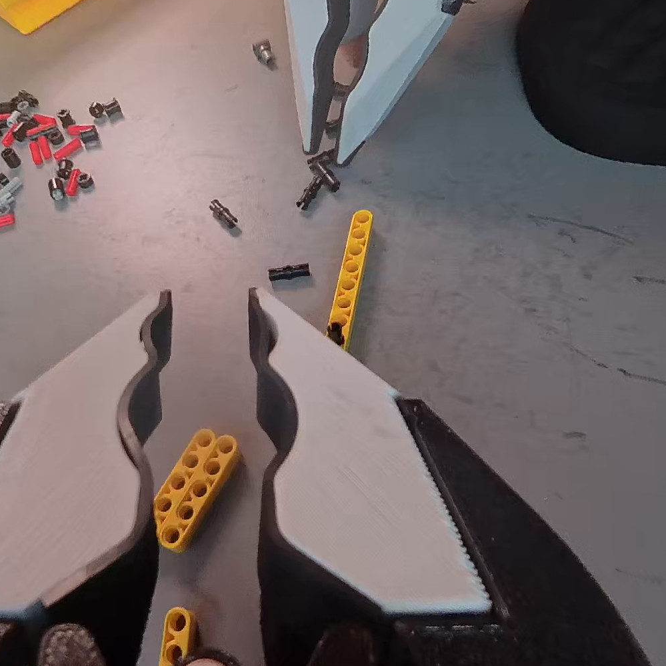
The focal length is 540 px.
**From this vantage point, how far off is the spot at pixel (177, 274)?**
Somewhere near 21.9 cm.

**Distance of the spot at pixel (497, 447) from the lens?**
Close to 17.7 cm.

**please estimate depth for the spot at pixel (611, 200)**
Roughly 22.5 cm from the viewpoint.

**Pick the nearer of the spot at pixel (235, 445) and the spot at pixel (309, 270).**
The spot at pixel (235, 445), it seems.

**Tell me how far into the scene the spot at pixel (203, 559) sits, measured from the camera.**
15.9 cm, roughly.

